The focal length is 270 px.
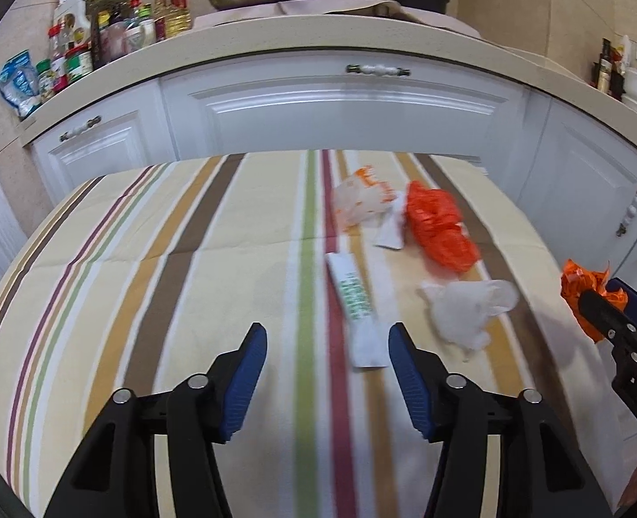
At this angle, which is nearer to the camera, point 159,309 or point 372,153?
point 159,309

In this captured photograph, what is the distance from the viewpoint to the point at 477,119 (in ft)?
1.570

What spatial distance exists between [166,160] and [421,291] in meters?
0.519

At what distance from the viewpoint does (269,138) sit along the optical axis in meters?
0.476

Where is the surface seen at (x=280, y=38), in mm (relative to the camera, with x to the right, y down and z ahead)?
(-66, -356, 331)

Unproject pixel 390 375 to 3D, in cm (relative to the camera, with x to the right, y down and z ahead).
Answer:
(4.3, 7.1, 15.1)

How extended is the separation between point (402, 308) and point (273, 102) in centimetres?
42.2

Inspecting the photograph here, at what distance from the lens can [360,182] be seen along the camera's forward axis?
0.737 ft

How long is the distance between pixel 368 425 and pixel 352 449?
0.017 m

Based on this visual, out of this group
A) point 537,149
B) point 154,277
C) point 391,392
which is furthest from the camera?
point 537,149

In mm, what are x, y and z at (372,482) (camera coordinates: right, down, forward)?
(27, 117, 106)

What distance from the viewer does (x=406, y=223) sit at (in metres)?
0.245

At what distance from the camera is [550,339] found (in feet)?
0.494

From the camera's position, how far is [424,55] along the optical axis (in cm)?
37.4

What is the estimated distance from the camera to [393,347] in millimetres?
110

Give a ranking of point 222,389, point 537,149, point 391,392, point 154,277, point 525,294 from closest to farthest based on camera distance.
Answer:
point 222,389, point 391,392, point 525,294, point 154,277, point 537,149

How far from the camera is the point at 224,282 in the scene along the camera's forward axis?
0.209m

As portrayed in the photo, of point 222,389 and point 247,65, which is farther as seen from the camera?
point 247,65

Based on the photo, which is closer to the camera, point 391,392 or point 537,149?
point 391,392

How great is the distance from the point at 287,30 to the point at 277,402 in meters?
0.484

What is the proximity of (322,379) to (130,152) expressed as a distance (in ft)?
1.794

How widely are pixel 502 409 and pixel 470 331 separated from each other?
0.085 meters

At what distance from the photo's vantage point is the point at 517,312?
173mm
